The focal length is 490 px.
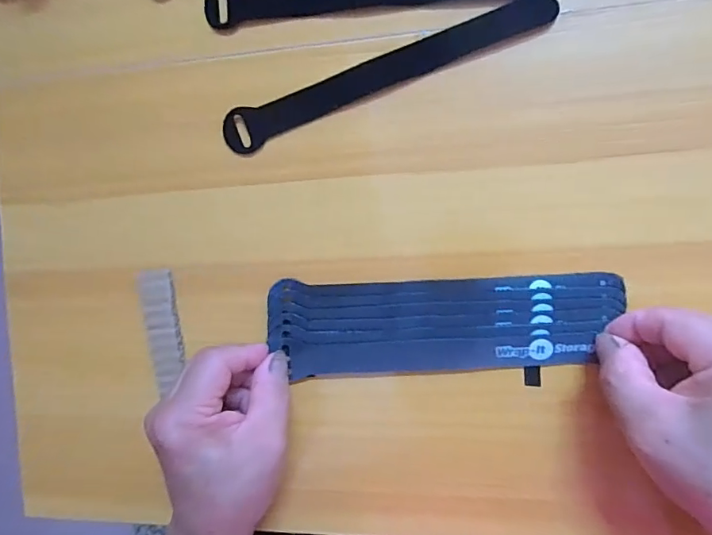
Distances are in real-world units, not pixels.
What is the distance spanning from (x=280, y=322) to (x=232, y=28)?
17.8 centimetres

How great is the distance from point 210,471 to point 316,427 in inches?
3.06

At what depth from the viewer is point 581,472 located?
0.905ft

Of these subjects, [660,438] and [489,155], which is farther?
[489,155]

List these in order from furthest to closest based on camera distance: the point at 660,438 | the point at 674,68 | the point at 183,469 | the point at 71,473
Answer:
the point at 71,473, the point at 674,68, the point at 183,469, the point at 660,438

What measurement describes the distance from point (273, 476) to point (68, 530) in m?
1.138

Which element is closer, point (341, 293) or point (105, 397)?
point (341, 293)

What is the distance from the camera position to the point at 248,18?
299 mm

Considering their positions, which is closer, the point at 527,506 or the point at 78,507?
the point at 527,506

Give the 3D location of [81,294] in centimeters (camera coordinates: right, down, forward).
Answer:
(-20.3, 2.1, 36.5)

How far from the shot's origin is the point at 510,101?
0.278 meters

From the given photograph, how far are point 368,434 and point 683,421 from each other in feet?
0.545

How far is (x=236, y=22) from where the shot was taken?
299 millimetres

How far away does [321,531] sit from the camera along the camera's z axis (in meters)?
0.303

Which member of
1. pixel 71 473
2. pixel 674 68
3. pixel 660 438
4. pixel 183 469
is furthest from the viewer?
pixel 71 473

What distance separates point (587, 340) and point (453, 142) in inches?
5.26

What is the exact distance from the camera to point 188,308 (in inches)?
13.80

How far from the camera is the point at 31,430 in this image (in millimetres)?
349

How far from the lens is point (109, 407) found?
1.290 feet

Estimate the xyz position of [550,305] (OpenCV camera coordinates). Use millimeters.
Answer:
(107, 22, 273)

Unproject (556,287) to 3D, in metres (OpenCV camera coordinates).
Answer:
(0.111, 0.011, 0.273)

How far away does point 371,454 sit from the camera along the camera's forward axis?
303 mm

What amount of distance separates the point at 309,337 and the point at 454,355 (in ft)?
0.282
